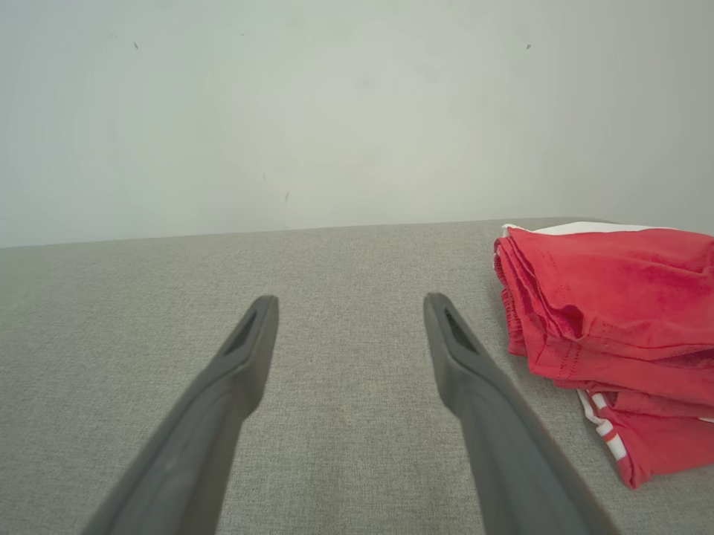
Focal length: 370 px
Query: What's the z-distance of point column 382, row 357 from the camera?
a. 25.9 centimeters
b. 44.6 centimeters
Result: a.
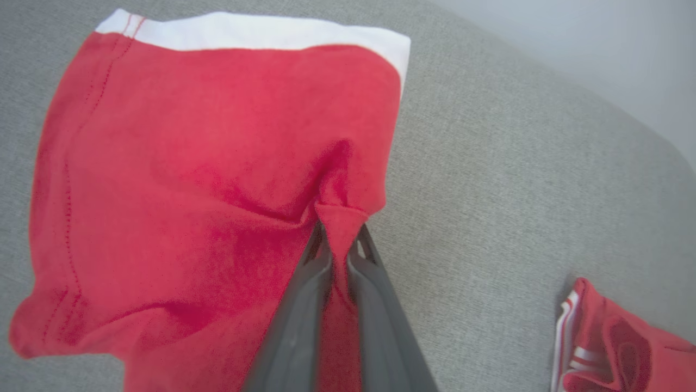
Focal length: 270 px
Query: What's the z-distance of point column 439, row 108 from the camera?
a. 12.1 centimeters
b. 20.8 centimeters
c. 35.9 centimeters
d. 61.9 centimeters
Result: b.
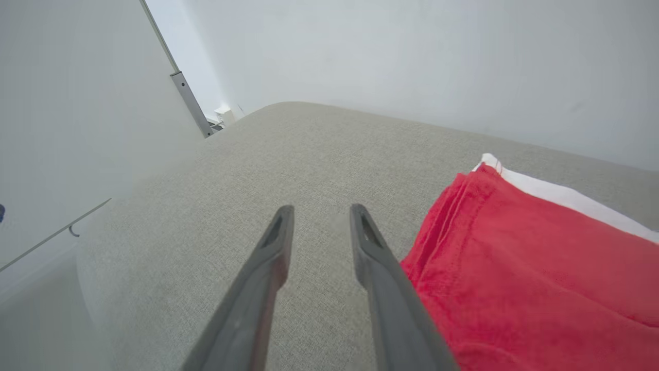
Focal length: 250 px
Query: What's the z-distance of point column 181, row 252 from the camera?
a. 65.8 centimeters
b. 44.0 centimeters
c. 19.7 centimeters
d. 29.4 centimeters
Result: d.
